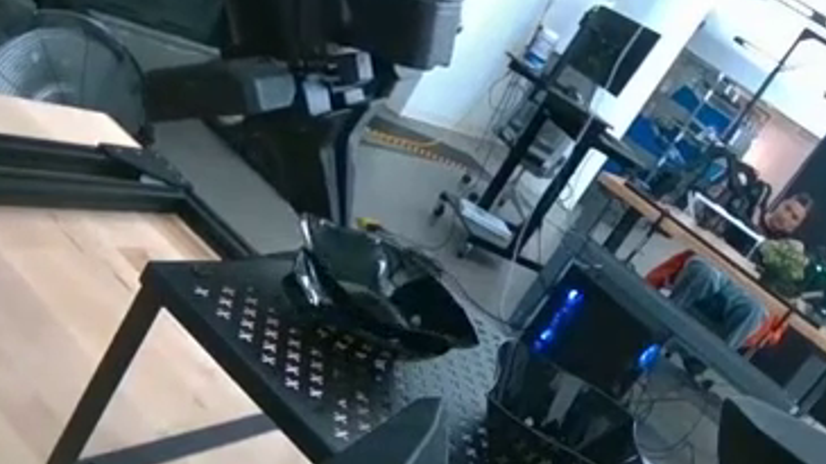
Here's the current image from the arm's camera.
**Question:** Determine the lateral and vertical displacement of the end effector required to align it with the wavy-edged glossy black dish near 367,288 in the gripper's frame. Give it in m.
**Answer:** left: 0.092; down: 0.072

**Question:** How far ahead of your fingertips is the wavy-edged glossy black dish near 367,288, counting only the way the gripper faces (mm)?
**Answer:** 258

